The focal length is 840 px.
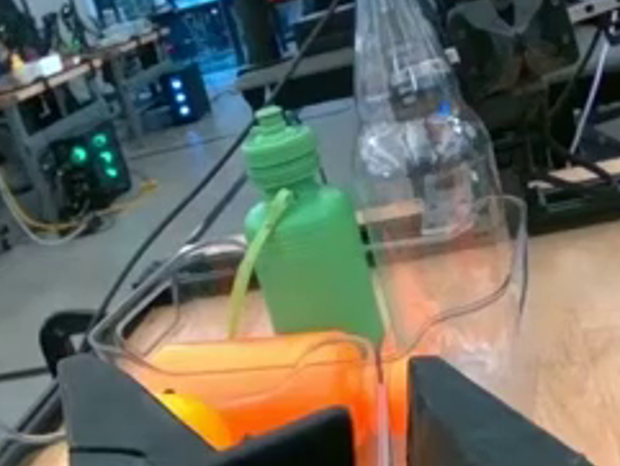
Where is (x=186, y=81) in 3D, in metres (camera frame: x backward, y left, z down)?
(-5.269, 0.772, -0.953)

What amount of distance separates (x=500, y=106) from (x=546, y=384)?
184 mm

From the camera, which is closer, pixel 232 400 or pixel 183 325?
pixel 232 400

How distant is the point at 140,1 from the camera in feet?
17.108

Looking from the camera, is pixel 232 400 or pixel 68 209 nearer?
pixel 232 400

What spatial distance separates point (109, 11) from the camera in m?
5.214

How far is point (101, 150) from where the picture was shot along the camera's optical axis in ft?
15.369

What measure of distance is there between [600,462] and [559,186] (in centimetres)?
37.8

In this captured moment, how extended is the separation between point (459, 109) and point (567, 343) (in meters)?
0.189

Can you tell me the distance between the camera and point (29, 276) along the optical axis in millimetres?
3908

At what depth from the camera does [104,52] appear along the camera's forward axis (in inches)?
195.55

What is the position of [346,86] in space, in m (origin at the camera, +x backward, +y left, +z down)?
(-1.192, -0.052, -0.209)

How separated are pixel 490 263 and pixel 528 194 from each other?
1.023ft

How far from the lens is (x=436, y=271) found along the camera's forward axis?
1.540 feet

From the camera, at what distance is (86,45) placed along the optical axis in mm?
5107

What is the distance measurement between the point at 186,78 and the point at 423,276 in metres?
4.967

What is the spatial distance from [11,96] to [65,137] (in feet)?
1.185

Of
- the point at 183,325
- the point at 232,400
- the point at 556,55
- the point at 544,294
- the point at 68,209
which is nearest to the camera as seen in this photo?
the point at 232,400

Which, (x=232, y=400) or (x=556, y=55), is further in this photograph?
(x=556, y=55)

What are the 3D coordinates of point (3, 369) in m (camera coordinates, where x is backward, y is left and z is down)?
(-3.000, 1.092, 0.487)

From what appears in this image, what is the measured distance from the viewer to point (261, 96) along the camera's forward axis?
4.107ft

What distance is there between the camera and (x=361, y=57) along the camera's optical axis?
0.466 metres

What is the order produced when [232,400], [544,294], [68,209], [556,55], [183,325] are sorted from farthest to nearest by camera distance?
[68,209] > [183,325] > [544,294] > [556,55] > [232,400]
